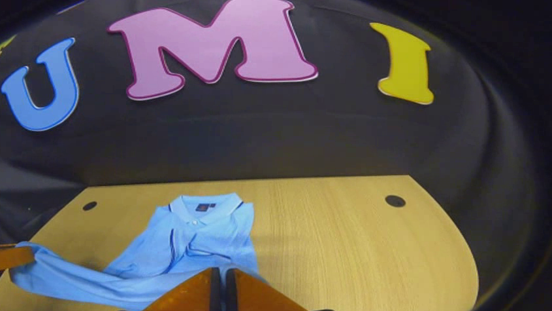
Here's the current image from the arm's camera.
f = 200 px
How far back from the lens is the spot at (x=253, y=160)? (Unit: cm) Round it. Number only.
51
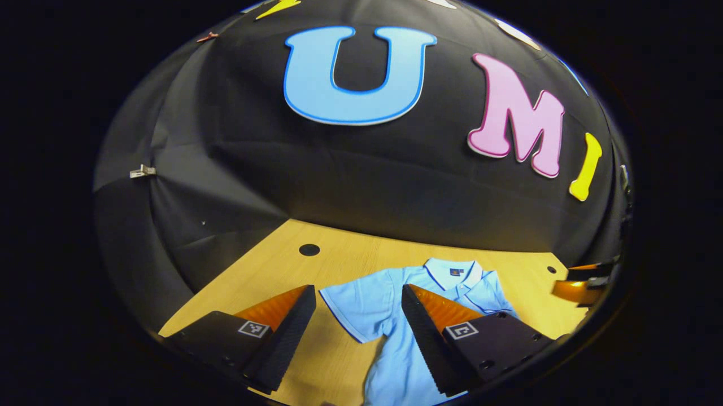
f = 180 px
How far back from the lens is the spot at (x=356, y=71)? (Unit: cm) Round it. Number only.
25
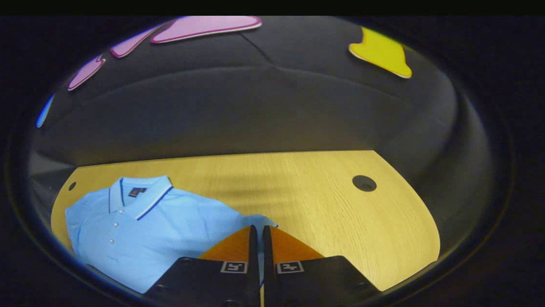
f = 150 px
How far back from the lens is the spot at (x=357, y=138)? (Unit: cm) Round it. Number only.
34
